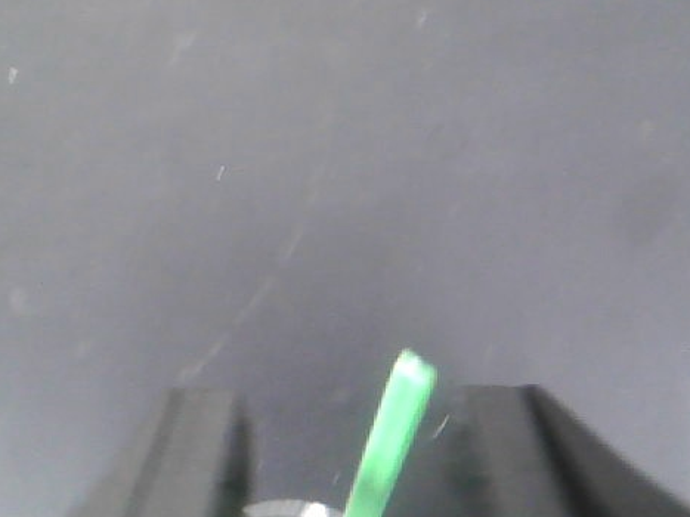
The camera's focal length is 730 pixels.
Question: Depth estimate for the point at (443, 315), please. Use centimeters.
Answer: 23.7 centimeters

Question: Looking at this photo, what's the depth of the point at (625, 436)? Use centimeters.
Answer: 22.3 centimeters

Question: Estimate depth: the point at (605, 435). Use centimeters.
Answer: 22.4 centimeters

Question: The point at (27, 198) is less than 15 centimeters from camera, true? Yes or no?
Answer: no

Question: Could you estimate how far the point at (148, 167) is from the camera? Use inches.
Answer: 9.3 inches

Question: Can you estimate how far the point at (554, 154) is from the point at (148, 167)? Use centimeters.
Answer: 13.7 centimeters

